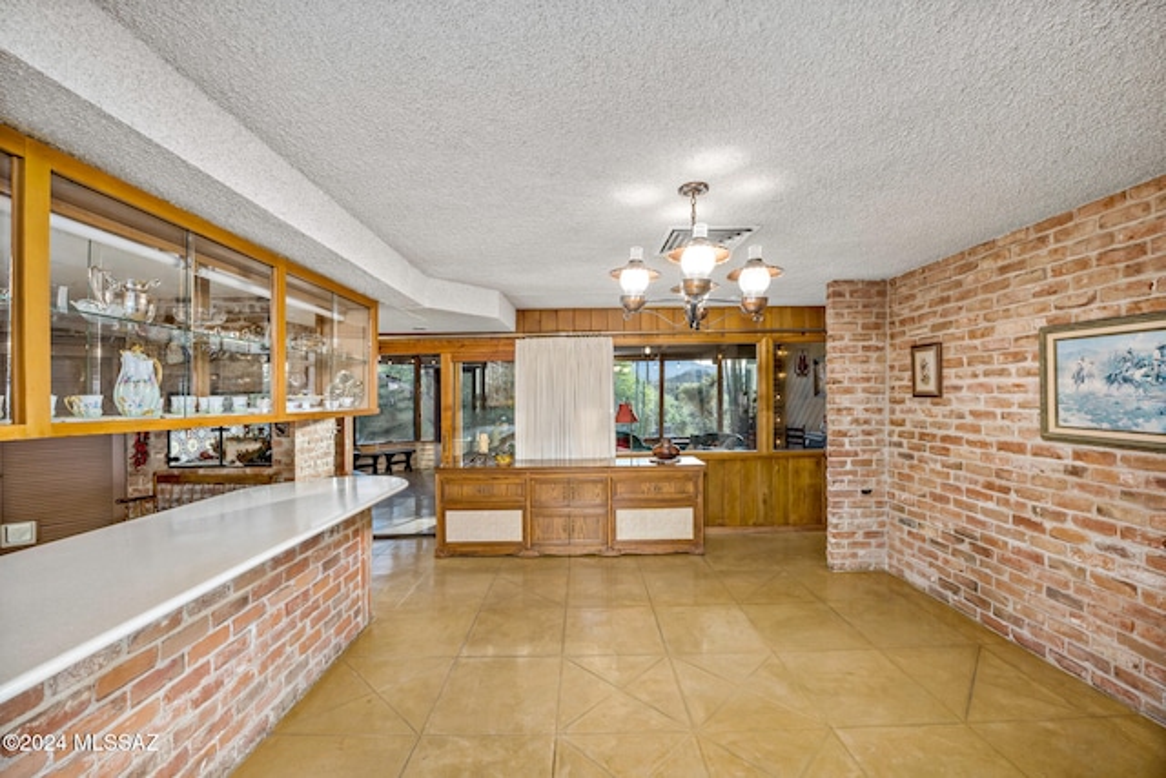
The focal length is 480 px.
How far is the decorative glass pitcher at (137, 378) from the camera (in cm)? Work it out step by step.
Endpoints: (136, 347), (136, 417)
Real size ≈ 23.7 cm
Size in pixels = 417 - 347 = 70 px
Distance from the camera = focal length × real size / size in pixels = 480 × 23.7 / 70 = 162.5 cm
